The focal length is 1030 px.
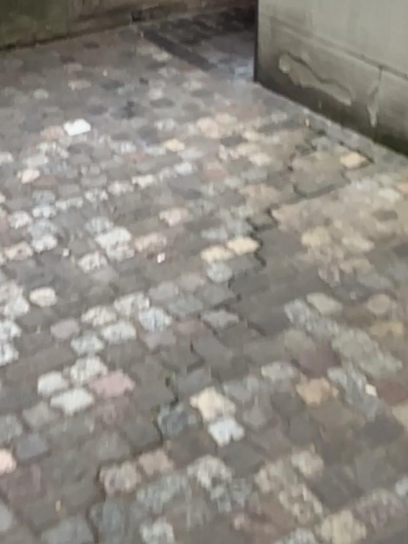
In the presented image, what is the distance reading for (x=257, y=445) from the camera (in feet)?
7.90

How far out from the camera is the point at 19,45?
15.9ft

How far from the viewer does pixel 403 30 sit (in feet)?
11.9

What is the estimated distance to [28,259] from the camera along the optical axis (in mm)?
3175

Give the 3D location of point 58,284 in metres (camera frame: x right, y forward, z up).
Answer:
(-0.43, 3.05, -0.03)

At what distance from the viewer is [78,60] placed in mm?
4692

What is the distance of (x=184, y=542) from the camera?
2.16 metres

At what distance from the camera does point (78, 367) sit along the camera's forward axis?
2697 mm

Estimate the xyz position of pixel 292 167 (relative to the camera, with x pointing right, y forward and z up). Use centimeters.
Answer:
(31, 366, 37)

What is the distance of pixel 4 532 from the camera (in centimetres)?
221

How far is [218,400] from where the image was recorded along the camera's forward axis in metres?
2.55

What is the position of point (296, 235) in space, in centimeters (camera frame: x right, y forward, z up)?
(29, 324, 11)
